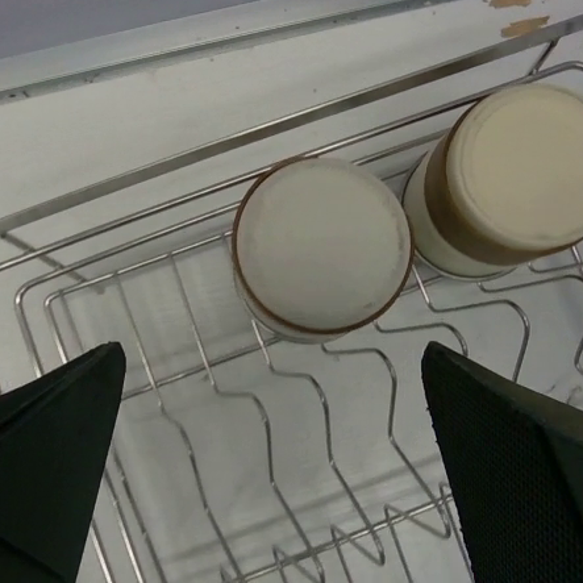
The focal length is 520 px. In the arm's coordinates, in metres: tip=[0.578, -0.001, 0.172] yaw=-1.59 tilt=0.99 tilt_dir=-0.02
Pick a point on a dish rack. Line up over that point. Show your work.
Dish rack: pixel (270, 458)
Going straight down, the gripper lands at: (271, 335)
Error right in the image ≈ -0.001 m
Error up in the image ≈ -0.070 m
Image right, in the arm's axes = (cos(yaw), sin(yaw)) = (cos(-1.59), sin(-1.59)) = (-0.019, -1.000)
Image up, in the arm's axes = (-sin(yaw), cos(yaw)) = (1.000, -0.019)
Move = error right × image right + error up × image up = -0.001 × (-0.019, -1.000) + (-0.070) × (1.000, -0.019) = (-0.070, 0.002) m
Target = tip + move = (0.578, -0.001) + (-0.070, 0.002) = (0.508, 0.001) m
Distance to move = √((-0.070)² + 0.002²) = 0.070 m
Lined up to begin with (within 0.02 m)? 0.070 ≥ 0.02, so no
